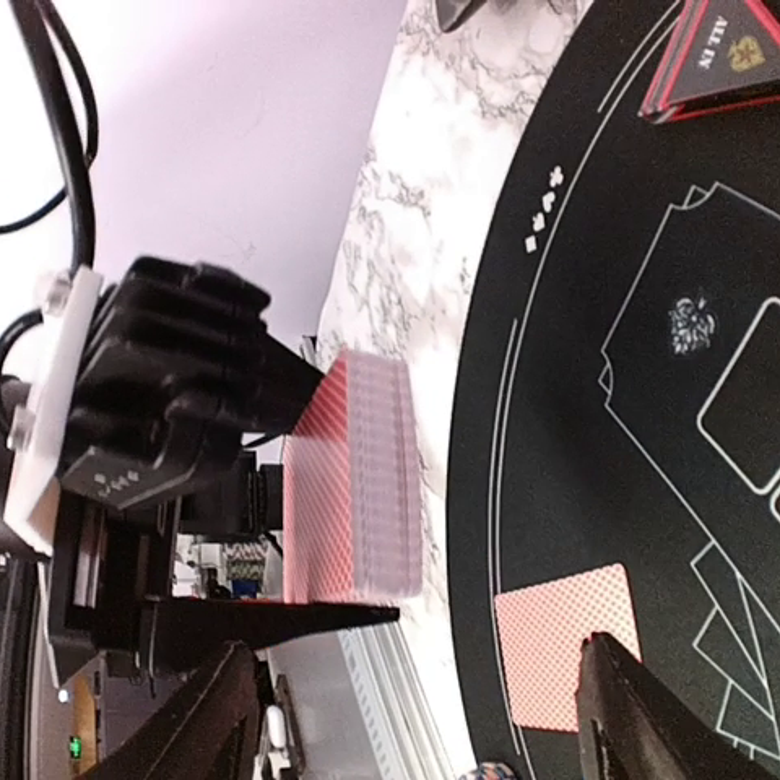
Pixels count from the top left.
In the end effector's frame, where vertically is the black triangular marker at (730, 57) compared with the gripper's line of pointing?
12.0 centimetres up
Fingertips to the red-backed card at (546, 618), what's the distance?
about 13.9 centimetres
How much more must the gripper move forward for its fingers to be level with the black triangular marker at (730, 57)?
about 10.1 centimetres
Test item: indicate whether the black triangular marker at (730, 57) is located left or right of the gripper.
right
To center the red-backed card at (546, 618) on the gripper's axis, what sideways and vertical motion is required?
5.5 centimetres right, then 9.2 centimetres down
